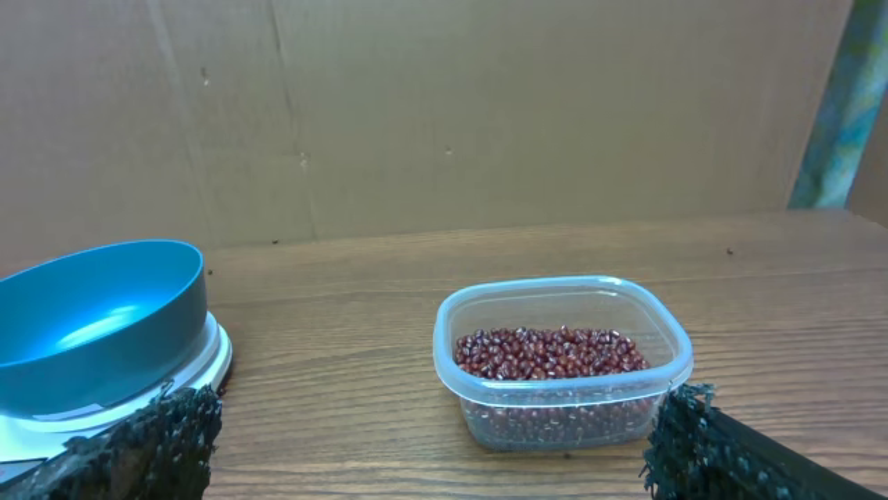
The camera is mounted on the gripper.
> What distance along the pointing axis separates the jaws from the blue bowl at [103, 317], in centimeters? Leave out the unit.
25.8
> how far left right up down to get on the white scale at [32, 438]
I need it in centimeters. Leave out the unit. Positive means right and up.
(-28.0, -17.5)
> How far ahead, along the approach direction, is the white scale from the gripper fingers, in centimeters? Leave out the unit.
15.1
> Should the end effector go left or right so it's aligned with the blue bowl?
left
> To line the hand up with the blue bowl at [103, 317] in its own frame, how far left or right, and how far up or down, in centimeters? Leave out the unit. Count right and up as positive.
(-29.9, -14.8)
